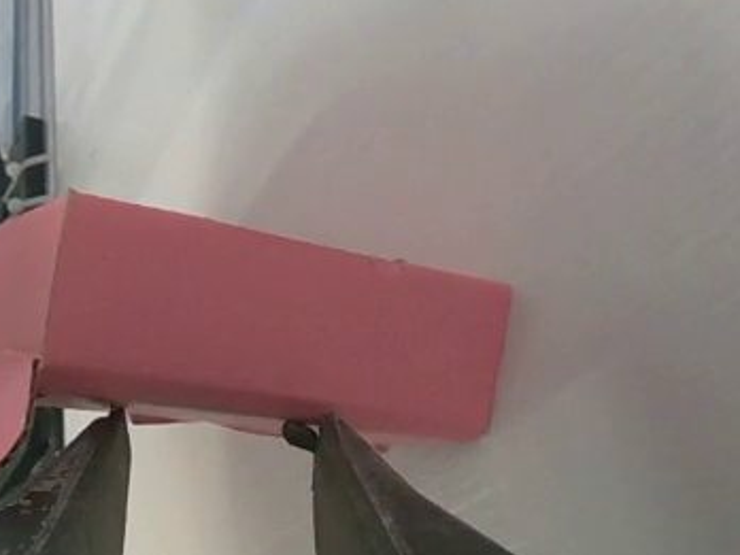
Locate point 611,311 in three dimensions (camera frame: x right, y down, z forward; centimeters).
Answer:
(3.6, 0.5, 14.5)

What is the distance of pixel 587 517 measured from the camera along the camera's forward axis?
0.141 meters

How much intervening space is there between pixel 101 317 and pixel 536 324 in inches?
2.85

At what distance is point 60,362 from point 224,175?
15.7cm

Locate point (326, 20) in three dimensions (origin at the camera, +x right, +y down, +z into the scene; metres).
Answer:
(-0.012, -0.065, 0.237)

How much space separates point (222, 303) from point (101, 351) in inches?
0.77

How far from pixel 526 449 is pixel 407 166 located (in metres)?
0.068

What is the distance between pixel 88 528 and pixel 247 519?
0.131 metres

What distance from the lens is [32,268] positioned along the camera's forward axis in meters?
0.133

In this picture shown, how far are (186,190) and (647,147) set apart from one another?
0.607ft

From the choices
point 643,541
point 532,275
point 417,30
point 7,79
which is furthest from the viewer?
point 7,79

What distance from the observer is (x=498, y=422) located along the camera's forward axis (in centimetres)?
16.0

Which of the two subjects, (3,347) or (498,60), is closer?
(3,347)

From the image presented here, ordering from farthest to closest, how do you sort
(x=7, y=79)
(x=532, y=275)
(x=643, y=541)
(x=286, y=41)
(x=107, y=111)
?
1. (x=7, y=79)
2. (x=107, y=111)
3. (x=286, y=41)
4. (x=532, y=275)
5. (x=643, y=541)

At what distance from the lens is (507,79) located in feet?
0.571

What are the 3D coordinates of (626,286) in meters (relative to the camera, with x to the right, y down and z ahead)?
(0.037, 0.002, 0.144)

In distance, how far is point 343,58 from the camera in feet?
0.743

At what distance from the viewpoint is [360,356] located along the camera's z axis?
5.74 inches

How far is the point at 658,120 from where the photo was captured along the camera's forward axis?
0.475ft

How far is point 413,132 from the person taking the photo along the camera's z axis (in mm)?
196

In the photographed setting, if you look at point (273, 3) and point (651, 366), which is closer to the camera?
point (651, 366)

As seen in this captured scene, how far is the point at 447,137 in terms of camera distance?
7.34 inches

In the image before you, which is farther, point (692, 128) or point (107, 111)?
point (107, 111)
